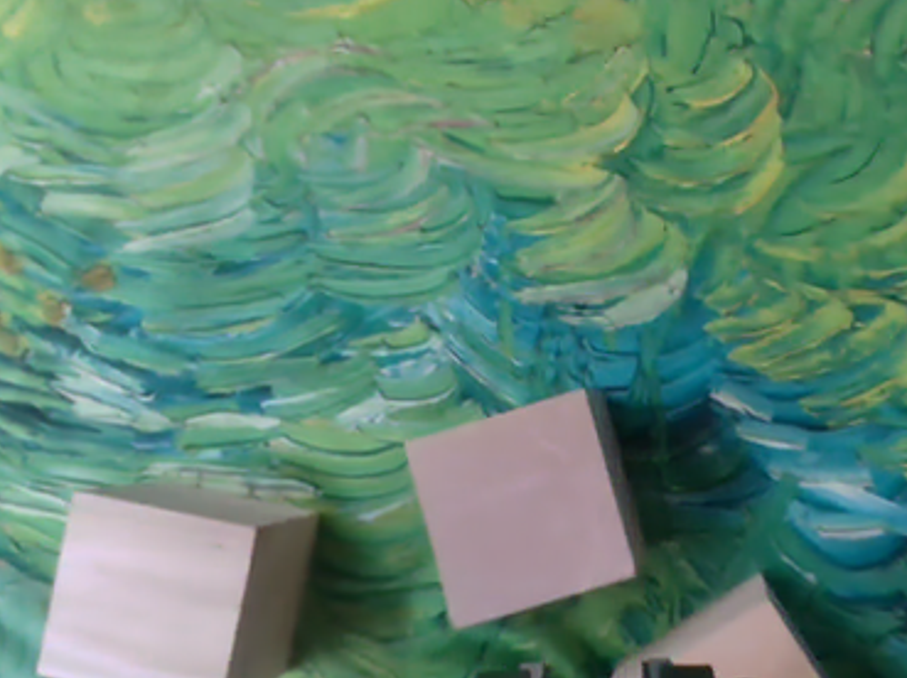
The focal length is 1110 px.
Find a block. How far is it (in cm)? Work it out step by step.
Position in the image: (180, 558)
Opposite edges: (56, 570), (297, 621)
Apparent size = √((297 - 56)² + (621 - 570)²) = 246 px
Actual size ≈ 7.8 cm
Depth = focal length × actual size / apparent size = 1110 × 7.8 / 246 = 35.2 cm
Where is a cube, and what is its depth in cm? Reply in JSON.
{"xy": [738, 637], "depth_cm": 33.1}
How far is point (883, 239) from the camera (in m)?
0.385
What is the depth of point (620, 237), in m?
0.393
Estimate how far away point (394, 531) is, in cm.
39.5
